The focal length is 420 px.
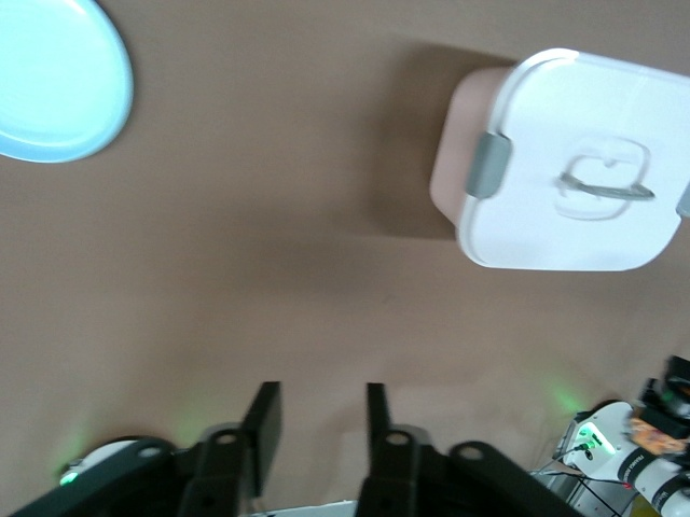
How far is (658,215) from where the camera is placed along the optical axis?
1.732 ft

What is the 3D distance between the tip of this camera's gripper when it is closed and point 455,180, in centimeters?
40.2

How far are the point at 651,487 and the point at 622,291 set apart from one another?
454mm

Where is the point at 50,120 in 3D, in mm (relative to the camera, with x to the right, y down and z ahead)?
(-313, -150, 434)

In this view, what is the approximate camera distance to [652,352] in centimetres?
95.0

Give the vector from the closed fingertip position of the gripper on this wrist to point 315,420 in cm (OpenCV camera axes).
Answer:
(-5.0, 22.3, 59.1)

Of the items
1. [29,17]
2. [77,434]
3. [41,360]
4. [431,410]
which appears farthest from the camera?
[431,410]

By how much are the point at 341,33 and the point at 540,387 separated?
795mm

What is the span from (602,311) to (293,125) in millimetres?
711

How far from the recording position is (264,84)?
47.8 centimetres

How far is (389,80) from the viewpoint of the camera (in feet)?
1.685

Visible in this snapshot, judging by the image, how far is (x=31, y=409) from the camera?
0.591 meters

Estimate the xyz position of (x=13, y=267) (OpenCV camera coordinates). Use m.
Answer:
(-0.401, 0.005, 0.496)

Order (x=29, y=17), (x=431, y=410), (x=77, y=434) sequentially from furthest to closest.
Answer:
(x=431, y=410)
(x=77, y=434)
(x=29, y=17)

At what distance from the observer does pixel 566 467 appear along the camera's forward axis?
3.556 ft

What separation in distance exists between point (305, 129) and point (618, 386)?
947mm

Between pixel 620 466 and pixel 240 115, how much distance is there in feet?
3.633

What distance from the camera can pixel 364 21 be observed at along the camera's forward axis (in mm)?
476

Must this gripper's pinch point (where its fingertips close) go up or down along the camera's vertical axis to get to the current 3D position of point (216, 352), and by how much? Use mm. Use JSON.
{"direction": "down", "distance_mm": 73}

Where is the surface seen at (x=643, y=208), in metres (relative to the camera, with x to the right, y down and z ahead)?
(0.368, -0.068, 0.517)

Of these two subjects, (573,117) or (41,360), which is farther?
(41,360)

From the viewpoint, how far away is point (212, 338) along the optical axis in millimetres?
616

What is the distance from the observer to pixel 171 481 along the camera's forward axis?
0.351ft

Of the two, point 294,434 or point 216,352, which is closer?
point 216,352

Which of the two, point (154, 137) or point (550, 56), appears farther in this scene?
point (154, 137)

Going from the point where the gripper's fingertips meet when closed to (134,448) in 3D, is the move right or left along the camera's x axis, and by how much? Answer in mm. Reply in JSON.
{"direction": "left", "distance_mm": 47}

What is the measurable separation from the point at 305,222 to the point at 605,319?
0.666 meters
